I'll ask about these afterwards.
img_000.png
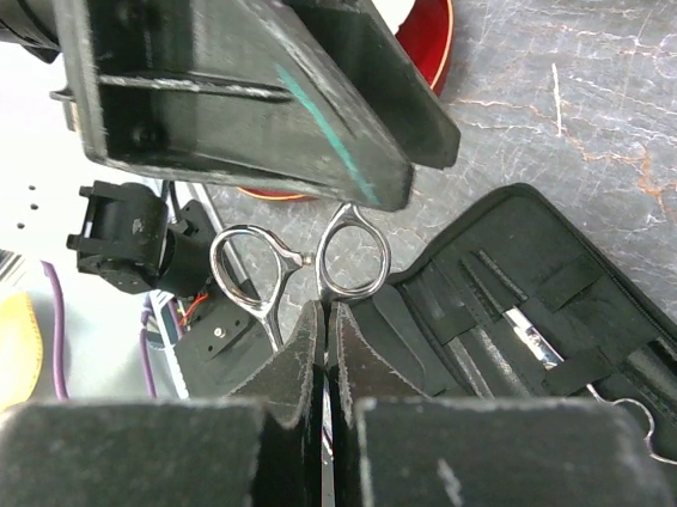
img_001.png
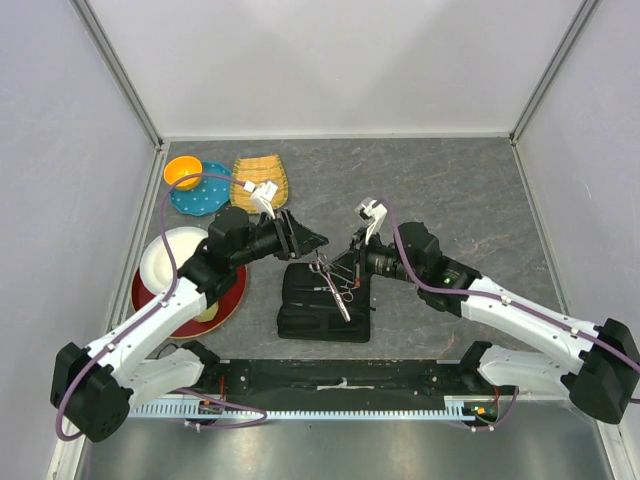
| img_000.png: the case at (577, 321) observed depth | 11.8 inches |
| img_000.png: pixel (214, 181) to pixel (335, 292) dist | 2.0 inches |
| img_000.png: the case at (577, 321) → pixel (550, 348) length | 1.0 inches |
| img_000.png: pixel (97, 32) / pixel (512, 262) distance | 11.6 inches |
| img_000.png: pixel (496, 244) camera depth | 13.6 inches |
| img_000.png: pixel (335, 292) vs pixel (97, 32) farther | pixel (335, 292) |
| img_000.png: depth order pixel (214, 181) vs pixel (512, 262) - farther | pixel (512, 262) |
